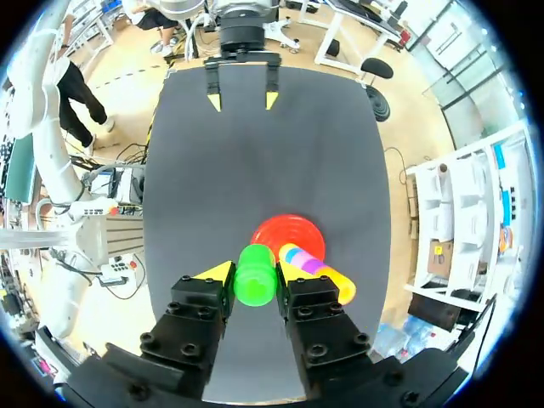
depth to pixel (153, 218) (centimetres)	38
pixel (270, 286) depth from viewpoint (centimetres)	9
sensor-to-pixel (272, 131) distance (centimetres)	42
